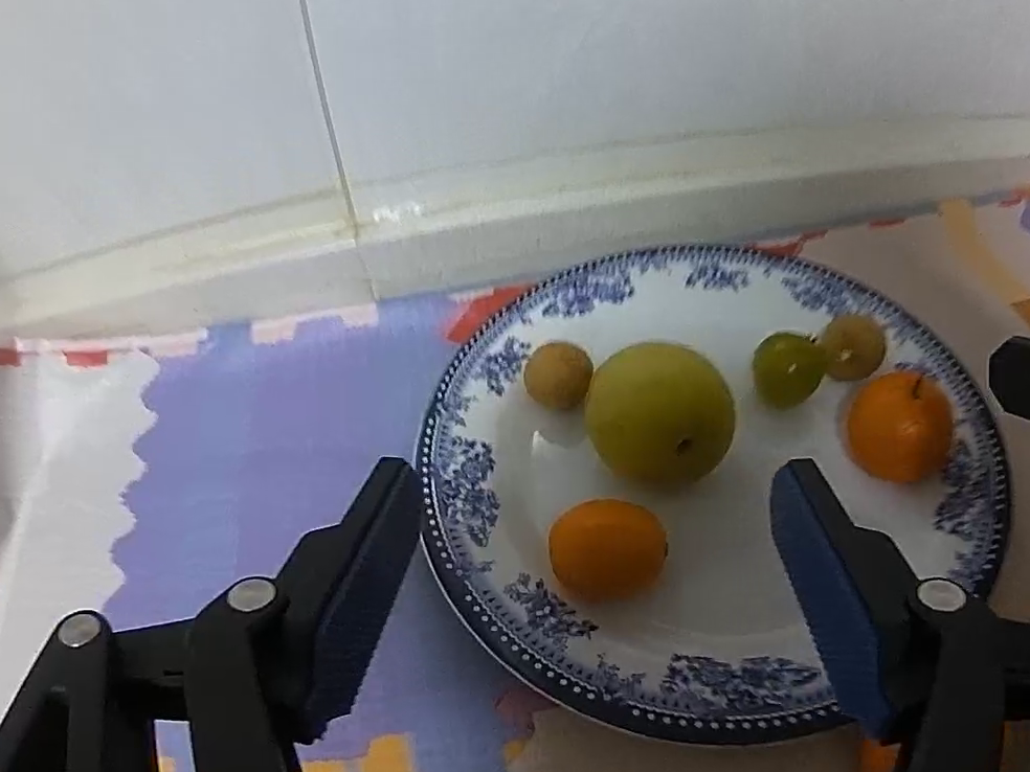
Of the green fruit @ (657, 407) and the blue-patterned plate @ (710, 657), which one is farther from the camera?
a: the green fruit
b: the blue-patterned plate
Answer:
a
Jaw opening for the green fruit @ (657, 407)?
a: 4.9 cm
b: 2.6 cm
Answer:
a
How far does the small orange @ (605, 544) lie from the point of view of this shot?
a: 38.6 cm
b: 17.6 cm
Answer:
b
